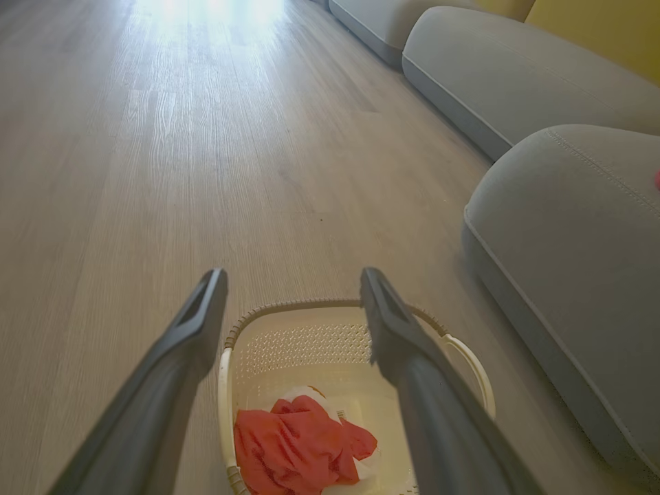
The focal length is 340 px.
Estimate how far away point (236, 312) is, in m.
0.591
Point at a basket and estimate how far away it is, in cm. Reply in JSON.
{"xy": [293, 343], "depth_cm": 47.9}
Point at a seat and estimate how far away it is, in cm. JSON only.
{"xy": [588, 234], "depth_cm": 48.2}
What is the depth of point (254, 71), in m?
1.405
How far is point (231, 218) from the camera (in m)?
0.755
